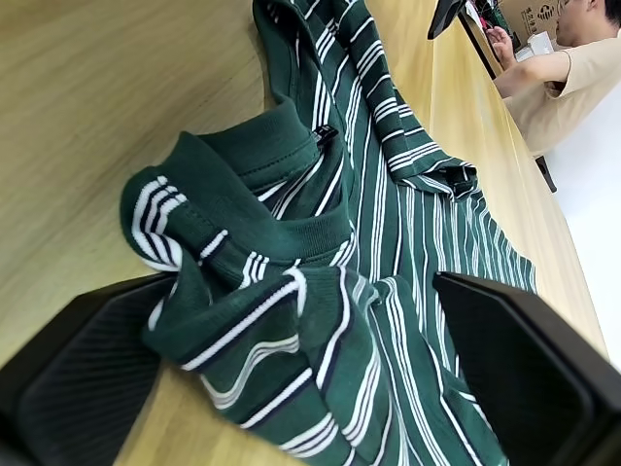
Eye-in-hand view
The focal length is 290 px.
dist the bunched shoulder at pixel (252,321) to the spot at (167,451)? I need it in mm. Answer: Around 47 millimetres
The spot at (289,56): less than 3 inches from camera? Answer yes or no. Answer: No
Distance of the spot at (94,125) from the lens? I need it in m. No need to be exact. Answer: Around 0.10 metres
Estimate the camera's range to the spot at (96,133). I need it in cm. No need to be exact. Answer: Around 10 centimetres
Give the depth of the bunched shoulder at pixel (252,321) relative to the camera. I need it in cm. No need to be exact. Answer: Around 8 centimetres
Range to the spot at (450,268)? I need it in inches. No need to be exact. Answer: Around 10 inches
